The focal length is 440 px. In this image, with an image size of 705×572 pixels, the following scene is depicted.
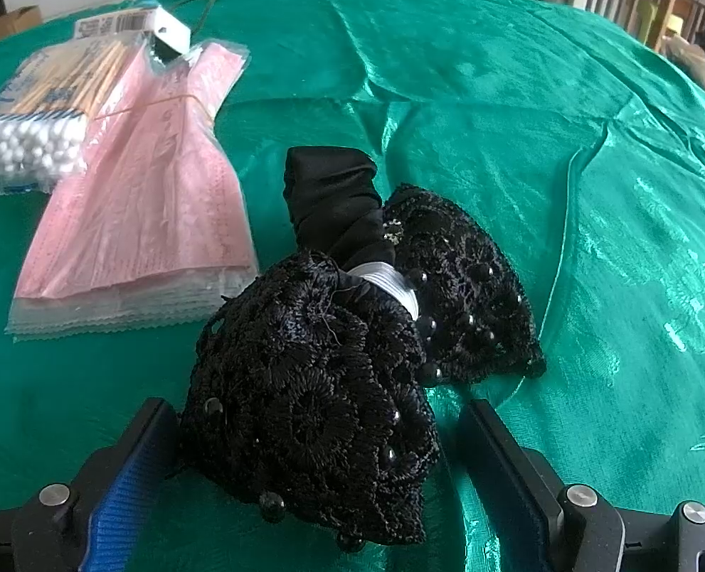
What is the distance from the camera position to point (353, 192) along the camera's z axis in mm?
137

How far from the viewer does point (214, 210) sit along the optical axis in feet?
0.501

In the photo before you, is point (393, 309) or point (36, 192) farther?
point (36, 192)

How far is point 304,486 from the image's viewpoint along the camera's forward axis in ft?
0.257

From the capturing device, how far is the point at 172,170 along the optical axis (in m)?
0.158

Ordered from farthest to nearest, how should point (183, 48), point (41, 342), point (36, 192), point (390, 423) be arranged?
point (183, 48) > point (36, 192) > point (41, 342) > point (390, 423)

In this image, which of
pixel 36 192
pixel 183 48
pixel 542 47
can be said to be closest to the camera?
pixel 36 192

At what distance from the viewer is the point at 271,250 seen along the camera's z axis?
159 mm

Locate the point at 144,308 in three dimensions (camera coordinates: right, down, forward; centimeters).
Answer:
(-6.8, 0.7, 13.3)

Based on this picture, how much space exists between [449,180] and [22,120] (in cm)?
19.3

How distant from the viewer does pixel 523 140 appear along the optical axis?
8.67 inches

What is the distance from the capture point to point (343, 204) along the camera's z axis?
0.132m

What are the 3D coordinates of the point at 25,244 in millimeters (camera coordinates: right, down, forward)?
(-146, -19, 157)

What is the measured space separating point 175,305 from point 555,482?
0.395 ft

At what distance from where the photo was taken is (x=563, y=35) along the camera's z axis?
37.9cm

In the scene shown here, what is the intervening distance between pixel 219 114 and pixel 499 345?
18.5 cm

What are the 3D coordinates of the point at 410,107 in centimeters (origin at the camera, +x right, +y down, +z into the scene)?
(3.4, -10.0, 23.3)

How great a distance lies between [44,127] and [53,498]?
6.10 inches

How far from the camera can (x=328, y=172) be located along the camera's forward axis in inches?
5.52

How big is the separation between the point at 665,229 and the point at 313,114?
0.197 meters

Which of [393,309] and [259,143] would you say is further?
[259,143]

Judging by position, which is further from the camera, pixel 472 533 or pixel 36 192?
pixel 36 192

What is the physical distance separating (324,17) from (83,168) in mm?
275
